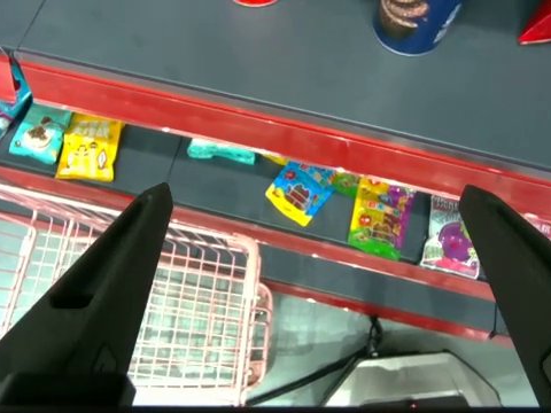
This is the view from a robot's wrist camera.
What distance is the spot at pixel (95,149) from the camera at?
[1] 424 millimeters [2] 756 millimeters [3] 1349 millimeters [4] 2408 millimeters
2
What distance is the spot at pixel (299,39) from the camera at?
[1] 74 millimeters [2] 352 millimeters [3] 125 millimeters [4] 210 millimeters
2
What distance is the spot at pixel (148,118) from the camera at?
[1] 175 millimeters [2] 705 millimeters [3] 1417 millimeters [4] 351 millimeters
4
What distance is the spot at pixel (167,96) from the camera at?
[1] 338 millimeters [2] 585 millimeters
1
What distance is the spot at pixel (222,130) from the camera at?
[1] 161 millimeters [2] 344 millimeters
2
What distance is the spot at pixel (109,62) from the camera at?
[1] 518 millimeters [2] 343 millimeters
2
